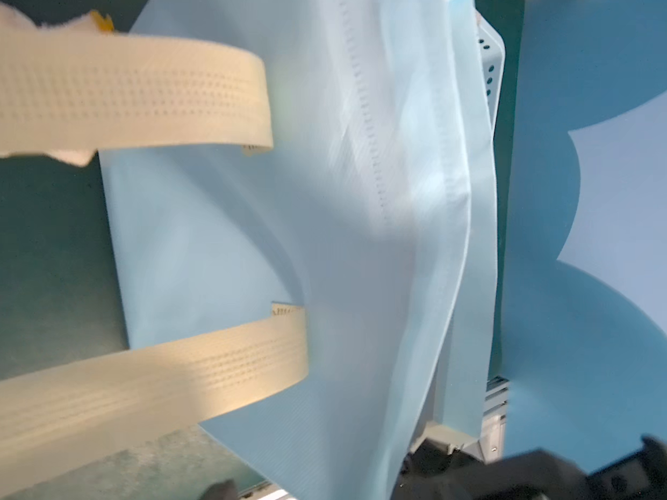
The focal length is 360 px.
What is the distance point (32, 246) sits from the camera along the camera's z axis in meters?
0.274

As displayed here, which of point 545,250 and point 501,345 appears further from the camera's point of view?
point 501,345

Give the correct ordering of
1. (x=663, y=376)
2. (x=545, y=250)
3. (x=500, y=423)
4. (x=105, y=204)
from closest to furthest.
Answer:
1. (x=105, y=204)
2. (x=663, y=376)
3. (x=545, y=250)
4. (x=500, y=423)

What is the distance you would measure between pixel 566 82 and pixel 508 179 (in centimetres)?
16.9

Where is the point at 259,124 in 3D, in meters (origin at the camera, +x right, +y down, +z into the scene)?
(-0.020, -0.032, 0.102)

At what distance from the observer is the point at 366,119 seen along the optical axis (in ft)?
0.315

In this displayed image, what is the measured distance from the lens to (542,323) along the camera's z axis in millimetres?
678

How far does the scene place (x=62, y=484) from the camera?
11.48 inches

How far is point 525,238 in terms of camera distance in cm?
69.4

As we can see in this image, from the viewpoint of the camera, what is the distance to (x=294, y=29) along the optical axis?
0.347 feet

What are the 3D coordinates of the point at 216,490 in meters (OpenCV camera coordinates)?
(-0.032, 0.062, 0.094)

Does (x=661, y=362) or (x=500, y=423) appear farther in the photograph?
(x=500, y=423)

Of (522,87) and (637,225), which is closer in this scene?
(637,225)

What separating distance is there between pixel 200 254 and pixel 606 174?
0.670 meters

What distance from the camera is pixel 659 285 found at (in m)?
0.547

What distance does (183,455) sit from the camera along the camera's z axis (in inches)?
13.85

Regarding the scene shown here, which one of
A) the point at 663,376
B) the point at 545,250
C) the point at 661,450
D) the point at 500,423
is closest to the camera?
the point at 661,450

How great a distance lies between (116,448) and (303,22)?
0.116 m

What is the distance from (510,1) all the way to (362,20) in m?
0.701

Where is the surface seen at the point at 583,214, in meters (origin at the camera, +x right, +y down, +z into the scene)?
(0.432, -0.056, 0.622)

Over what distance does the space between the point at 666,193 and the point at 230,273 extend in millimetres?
669

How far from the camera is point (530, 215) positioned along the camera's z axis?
686 mm

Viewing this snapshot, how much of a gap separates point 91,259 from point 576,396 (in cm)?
76.7
